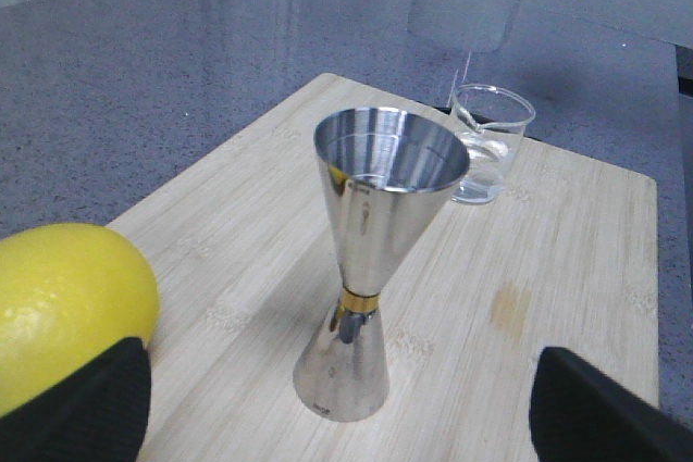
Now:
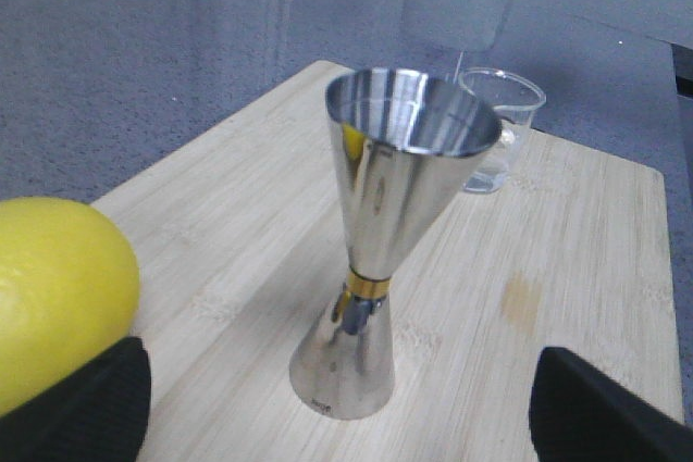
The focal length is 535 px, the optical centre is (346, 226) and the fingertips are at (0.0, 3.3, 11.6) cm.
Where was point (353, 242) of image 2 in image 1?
[343, 263]
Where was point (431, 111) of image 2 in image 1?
[410, 143]
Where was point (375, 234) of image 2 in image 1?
[362, 257]
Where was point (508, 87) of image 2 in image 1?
[500, 102]
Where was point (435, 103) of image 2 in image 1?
[414, 136]
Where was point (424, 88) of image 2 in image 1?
[404, 123]
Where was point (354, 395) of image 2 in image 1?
[350, 399]
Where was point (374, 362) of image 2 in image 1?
[367, 369]
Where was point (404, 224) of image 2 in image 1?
[387, 249]
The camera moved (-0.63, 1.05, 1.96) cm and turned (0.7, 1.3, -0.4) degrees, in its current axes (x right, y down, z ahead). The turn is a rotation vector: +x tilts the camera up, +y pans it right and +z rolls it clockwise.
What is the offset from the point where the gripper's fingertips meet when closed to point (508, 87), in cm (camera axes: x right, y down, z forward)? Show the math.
Match in image 1: (500, 102)
Lens distortion: small
Corrected for the turn = (500, 102) rotated by (-0.7, -1.3, 0.4) degrees = (487, 111)
Shift in y = 111 - 87 = 24 px
Pixels from centre = 111 - 226 = -115 px
Depth = (focal length * move down - pixels from centre * move ahead) / shift = (535 * 1.05 - (-115) * 1.96) / 24 = (561.75 - (-225.4)) / 24 = 787.15 / 24 = 32.8 cm
Right of the camera = (x - centre x) * depth / focal length = (508 - 346) * 32.8 / 535 = 9.9 cm
Down from the camera = (y - centre y) * depth / focal length = (87 - 226) * 32.8 / 535 = -8.5 cm
Offset = (right, down, depth) - fingertips = (9.9, -8.5, 32.8) - (0.0, 3.3, 11.6) = (9.9, -11.8, 21.2) cm
Would the fingertips close on that exact spot? no
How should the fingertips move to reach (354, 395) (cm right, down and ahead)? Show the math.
Match in image 1: (350, 399)
Lens distortion: small
Corrected for the turn = (350, 399) rotated by (-0.7, -1.3, 0.4) degrees = (337, 406)
Shift in x = 337 - 354 = -17 px
Pixels from centre = 337 - 346 = -9 px
Depth = (focal length * move right - pixels from centre * move ahead) / shift = (535 * (-0.63) - (-9) * 1.96) / (-17) = (-337.05 - (-17.64)) / (-17) = -319.41 / (-17) = 18.8 cm
Right of the camera = (x - centre x) * depth / focal length = (354 - 346) * 18.8 / 535 = 0.3 cm
Down from the camera = (y - centre y) * depth / focal length = (395 - 226) * 18.8 / 535 = 5.9 cm
Offset = (right, down, depth) - fingertips = (0.3, 5.9, 18.8) - (0.0, 3.3, 11.6) = (0.3, 2.6, 7.2) cm
Would the fingertips close on that exact spot? no
